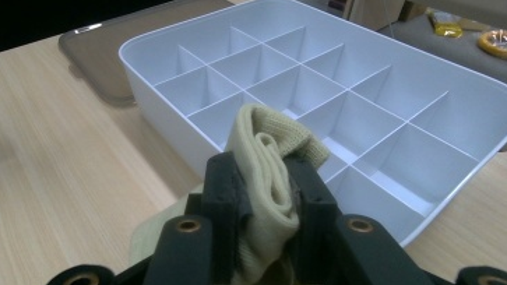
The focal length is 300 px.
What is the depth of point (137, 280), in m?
0.065
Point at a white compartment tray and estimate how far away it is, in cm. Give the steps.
Position in the image: (414, 118)
Edges: (129, 40), (471, 176)
Span in the image = √((471 - 129)² + (176 - 40)²) = 368 px
Physical span ≈ 33.0 cm
Distance = focal length × physical span / span in the image = 300 × 33.0 / 368 = 26.9 cm
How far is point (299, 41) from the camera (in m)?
0.395
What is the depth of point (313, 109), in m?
0.278
